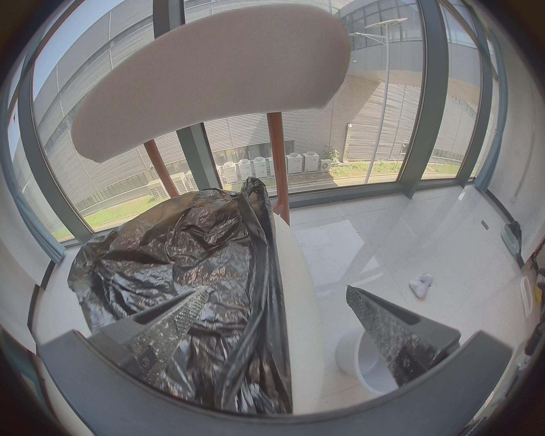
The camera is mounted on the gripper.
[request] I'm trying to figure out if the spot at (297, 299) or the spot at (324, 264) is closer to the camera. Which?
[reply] The spot at (297, 299).
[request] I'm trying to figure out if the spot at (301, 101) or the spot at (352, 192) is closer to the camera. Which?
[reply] The spot at (301, 101).
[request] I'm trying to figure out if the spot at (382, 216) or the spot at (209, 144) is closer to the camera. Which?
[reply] The spot at (209, 144).
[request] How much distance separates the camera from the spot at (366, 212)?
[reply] 868 mm.
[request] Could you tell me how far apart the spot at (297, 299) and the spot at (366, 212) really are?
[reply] 930 mm.
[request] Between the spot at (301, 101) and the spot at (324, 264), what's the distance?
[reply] 671 mm.
